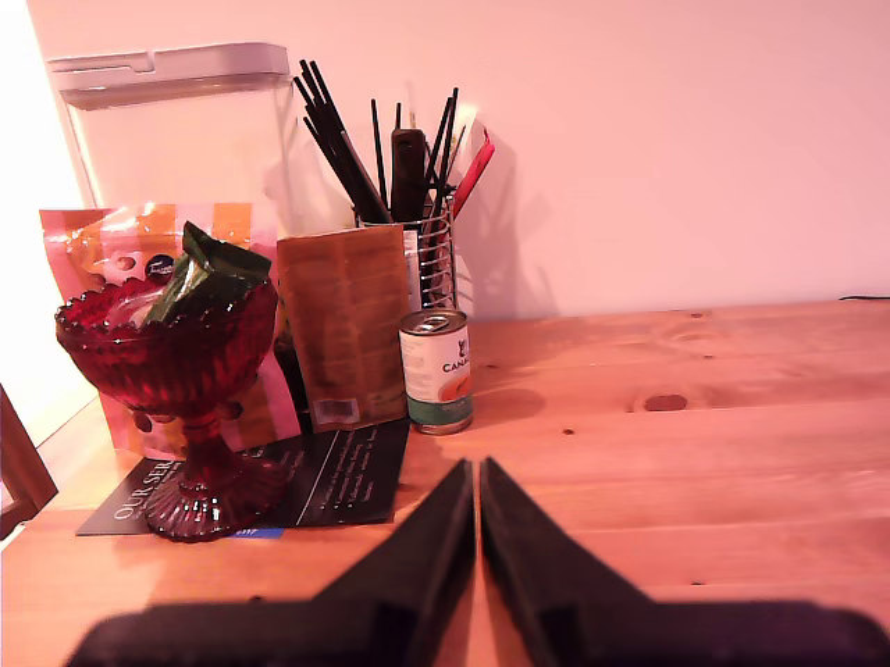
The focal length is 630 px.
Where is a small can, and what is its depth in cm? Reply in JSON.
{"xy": [434, 336], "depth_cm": 47.6}
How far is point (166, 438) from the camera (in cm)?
50.5
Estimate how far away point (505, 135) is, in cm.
67.5
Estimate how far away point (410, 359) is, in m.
0.490
